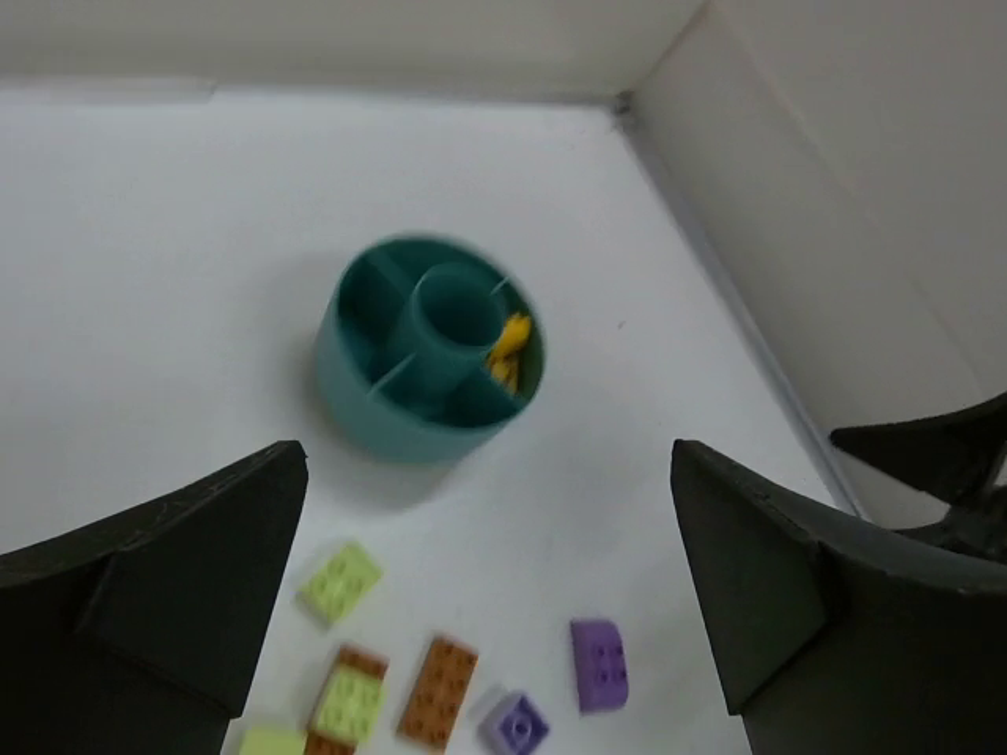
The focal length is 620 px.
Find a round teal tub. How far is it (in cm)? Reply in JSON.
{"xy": [435, 299], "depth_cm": 41.3}
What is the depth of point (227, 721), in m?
0.11
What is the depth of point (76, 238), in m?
0.41
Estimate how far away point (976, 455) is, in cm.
35.0
